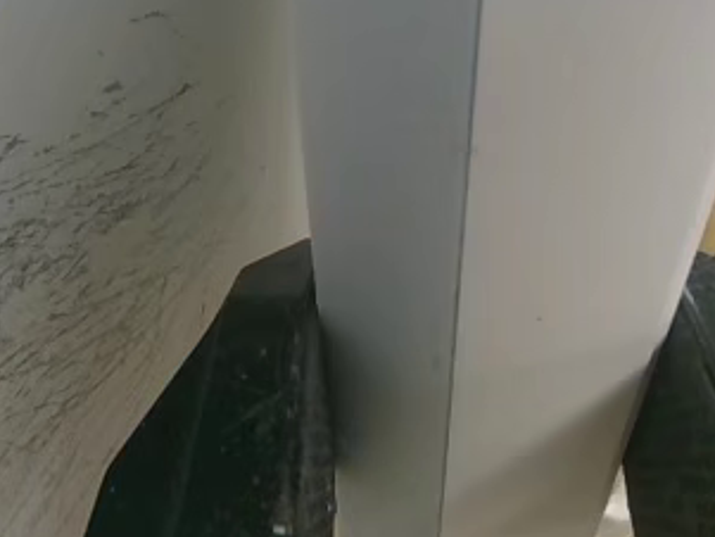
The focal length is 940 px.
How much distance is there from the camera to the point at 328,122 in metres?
0.061

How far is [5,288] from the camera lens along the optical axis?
3.58 inches

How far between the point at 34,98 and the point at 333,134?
34 millimetres

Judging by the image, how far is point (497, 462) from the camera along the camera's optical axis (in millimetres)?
81

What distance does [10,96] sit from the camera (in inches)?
3.12

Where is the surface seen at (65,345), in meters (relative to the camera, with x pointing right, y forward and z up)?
(-0.032, 0.104, -0.008)

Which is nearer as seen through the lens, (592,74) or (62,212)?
(592,74)

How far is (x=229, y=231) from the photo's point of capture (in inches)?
4.89

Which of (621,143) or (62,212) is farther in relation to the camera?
(62,212)

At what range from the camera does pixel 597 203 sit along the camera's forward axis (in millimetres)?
62

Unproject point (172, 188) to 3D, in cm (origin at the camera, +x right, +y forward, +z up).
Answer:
(-2.1, 10.7, 0.9)

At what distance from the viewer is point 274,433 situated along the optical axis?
0.067 meters

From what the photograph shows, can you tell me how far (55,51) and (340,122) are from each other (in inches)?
1.33

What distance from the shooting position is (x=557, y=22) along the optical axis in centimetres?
5.4

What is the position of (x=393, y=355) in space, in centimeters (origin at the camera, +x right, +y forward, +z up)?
(0.3, 7.4, -0.6)

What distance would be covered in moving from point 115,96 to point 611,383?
5.3 centimetres

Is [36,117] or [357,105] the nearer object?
[357,105]

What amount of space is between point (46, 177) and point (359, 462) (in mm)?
39

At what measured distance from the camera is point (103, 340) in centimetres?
11.0

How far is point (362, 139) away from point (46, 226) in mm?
43
